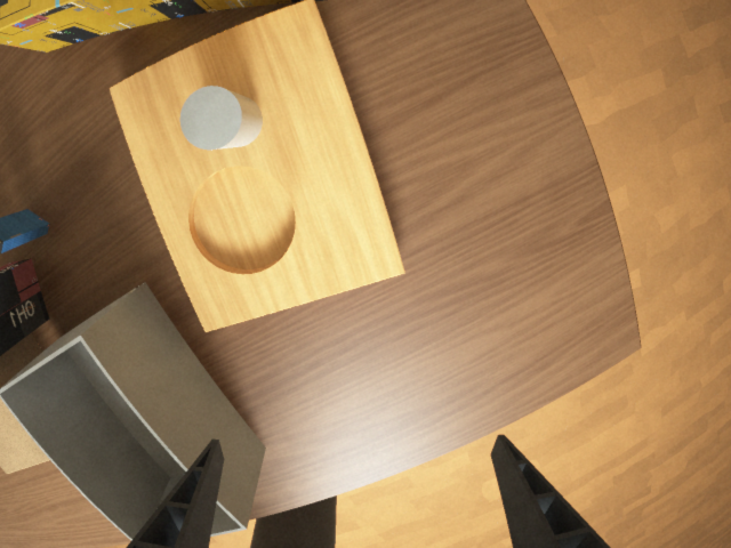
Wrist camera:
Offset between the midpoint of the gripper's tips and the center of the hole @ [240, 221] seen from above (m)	0.09 meters
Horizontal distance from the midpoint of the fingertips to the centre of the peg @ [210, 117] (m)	0.13 meters
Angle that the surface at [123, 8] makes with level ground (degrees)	90 degrees
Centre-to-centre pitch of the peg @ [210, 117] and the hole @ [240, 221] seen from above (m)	0.05 meters
